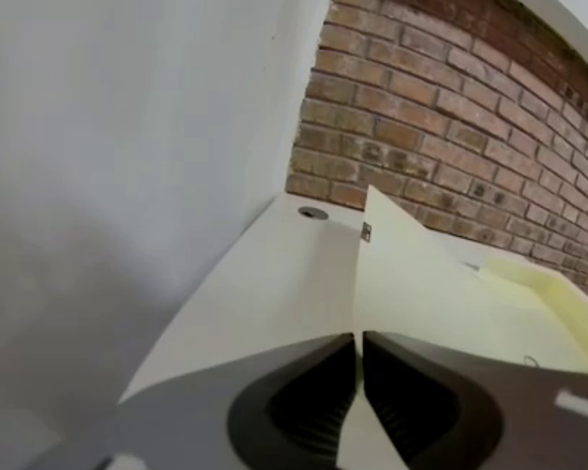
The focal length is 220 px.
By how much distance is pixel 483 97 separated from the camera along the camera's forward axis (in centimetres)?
35.4

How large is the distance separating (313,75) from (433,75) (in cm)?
28.2

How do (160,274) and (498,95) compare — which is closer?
(160,274)

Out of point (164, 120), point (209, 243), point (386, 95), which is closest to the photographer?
point (164, 120)

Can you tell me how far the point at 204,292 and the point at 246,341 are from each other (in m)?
0.077

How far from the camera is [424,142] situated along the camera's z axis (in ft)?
1.440

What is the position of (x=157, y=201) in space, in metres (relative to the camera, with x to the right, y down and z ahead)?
(-0.143, -0.033, 0.221)

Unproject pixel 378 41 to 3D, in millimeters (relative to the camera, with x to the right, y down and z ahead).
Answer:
(162, -438, 369)

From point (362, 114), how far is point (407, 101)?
11.3 cm

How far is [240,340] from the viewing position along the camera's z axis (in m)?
0.194

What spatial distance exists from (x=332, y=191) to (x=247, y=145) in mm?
260

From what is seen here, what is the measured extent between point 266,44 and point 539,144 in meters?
0.735

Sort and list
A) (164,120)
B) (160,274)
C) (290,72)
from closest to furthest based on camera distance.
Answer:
(164,120) < (160,274) < (290,72)

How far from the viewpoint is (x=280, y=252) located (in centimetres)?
32.6

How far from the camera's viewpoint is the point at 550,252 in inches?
18.11

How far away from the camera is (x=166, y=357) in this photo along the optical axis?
0.546 ft

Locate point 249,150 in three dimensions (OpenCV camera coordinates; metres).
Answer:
(-0.076, -0.137, 0.353)

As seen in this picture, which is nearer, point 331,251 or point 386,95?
point 331,251

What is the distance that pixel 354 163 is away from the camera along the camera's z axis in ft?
1.629

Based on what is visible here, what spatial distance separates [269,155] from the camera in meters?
0.435

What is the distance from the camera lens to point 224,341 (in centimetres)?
19.0

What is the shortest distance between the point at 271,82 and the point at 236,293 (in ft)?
1.065
